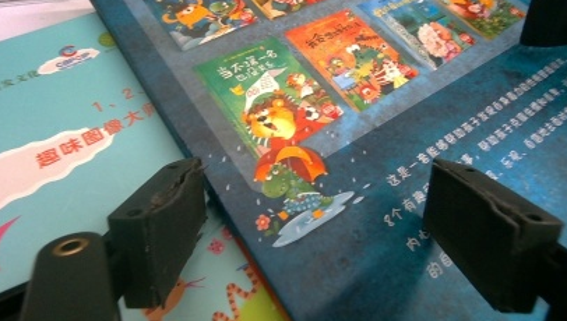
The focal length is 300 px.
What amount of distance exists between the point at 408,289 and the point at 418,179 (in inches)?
1.34

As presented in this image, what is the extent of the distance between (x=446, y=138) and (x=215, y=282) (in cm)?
9.2

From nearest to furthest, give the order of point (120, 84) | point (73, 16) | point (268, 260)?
1. point (268, 260)
2. point (120, 84)
3. point (73, 16)

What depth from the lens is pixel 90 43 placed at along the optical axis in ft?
0.449

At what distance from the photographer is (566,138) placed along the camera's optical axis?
0.362 ft

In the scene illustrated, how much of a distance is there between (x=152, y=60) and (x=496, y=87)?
0.494 ft

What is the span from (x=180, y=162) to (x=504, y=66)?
0.492ft

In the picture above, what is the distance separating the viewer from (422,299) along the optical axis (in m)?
0.081

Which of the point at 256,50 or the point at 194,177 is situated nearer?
the point at 194,177

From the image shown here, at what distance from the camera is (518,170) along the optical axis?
0.338 ft

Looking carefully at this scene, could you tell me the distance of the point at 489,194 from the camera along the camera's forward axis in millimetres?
67

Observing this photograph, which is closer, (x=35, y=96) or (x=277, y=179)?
(x=277, y=179)

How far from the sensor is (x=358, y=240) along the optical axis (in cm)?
8.6

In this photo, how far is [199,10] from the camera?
5.73 inches

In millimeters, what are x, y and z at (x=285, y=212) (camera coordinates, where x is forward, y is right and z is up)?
(88, 1, -15)

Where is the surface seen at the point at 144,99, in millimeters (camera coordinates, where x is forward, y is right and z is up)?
(126, -58, 25)

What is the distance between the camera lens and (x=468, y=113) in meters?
0.115

